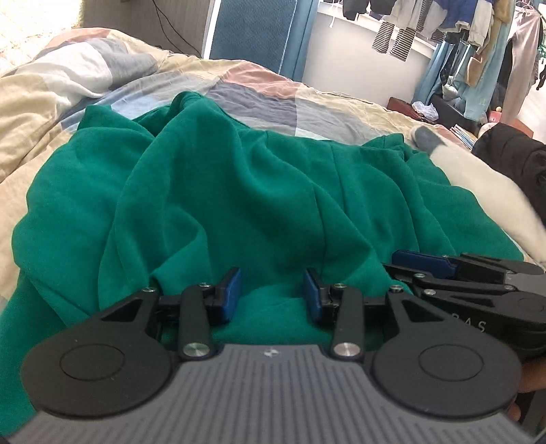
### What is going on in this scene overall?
A black gripper with blue-tipped fingers is positioned in front of a rumpled green cloth lying on a multicoloured patchwork-patterned cover. Another similar black device, with a hand near it, reaches in from the right. Assorted clothes hang in the background at the upper right.

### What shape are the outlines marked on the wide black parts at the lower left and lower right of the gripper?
They are oval.

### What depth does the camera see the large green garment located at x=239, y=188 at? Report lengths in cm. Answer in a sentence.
In this image, the depth of the large green garment located at x=239, y=188 is roughly 16.9 centimeters.

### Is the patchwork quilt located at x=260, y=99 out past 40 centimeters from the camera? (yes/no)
Yes

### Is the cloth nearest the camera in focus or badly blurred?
Mostly in focus

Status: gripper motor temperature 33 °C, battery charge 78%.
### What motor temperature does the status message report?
33 °C

